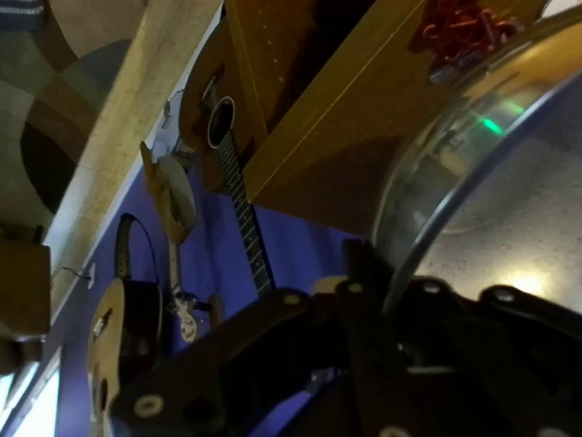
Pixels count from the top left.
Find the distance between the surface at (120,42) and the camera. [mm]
Depth: 1722 millimetres.
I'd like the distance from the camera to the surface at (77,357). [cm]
About 231 centimetres.
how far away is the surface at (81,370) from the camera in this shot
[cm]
219 centimetres, roughly.
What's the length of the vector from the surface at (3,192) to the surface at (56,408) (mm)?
It comes to 1180 millimetres.
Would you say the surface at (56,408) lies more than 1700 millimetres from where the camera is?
Yes
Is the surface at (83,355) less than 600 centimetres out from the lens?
Yes
